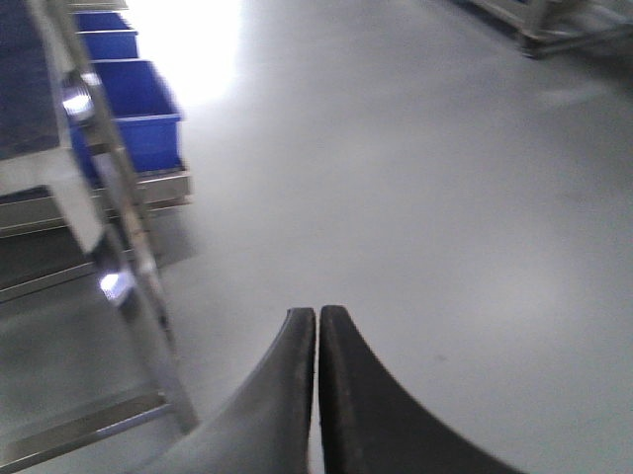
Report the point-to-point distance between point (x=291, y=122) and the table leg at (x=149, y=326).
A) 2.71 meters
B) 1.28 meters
B)
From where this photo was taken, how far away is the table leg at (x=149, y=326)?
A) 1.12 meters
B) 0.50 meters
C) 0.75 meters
C)
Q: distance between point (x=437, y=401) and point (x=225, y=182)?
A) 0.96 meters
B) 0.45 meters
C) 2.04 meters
A)
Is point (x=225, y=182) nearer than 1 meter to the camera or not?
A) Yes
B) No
B)
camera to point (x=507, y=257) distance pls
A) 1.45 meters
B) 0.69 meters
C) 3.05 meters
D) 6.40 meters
A)
